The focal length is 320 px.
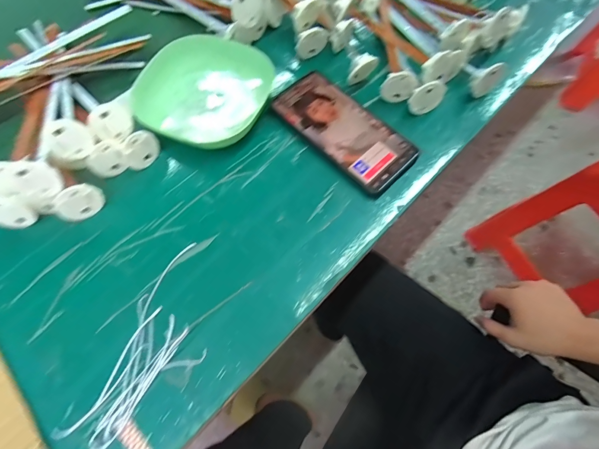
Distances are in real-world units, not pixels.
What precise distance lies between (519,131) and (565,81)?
31.1 centimetres

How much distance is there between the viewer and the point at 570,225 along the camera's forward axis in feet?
3.49

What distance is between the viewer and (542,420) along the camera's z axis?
339 mm

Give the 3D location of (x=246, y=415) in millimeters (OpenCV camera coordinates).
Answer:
(-134, 485, 800)

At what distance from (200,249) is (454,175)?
1.12 metres

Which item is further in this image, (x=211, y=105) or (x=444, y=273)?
(x=444, y=273)

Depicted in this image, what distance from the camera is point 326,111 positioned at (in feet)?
1.16

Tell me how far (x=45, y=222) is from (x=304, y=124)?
283 mm

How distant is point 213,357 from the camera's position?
267mm

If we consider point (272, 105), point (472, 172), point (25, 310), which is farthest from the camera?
point (472, 172)

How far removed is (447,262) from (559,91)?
99.2 cm

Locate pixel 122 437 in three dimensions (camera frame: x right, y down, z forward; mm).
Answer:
(-137, 165, 245)

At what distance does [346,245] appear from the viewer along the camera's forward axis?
30.6cm

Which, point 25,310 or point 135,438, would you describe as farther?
point 25,310

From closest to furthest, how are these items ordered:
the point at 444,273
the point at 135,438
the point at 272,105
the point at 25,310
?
the point at 135,438
the point at 25,310
the point at 272,105
the point at 444,273

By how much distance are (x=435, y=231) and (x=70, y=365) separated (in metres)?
1.09

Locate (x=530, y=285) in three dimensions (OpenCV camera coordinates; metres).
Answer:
(0.309, 0.081, 0.421)

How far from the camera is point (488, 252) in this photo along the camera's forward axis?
105.1 centimetres

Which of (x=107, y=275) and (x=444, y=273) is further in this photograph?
(x=444, y=273)

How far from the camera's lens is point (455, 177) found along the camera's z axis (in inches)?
46.29

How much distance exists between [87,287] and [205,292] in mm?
110

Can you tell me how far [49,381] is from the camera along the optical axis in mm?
259

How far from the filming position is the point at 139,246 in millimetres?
305
